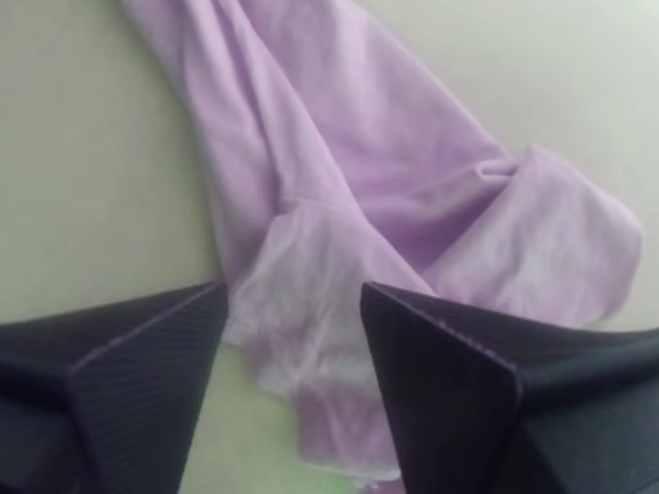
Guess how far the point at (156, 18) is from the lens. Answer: Roughly 0.200 metres.
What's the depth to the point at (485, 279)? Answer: Roughly 0.184 metres.
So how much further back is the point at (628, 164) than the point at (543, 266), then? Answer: Roughly 0.027 metres.
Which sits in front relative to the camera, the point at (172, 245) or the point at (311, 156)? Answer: The point at (311, 156).
